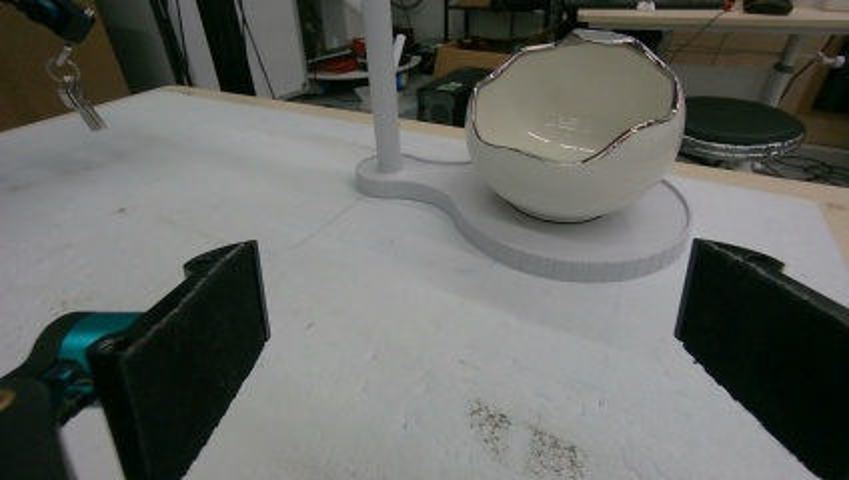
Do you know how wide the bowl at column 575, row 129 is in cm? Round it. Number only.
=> 12
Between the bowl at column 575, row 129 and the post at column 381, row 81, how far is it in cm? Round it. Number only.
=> 14
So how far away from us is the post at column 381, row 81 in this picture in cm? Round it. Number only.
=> 32
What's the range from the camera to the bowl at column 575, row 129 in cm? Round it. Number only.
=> 30
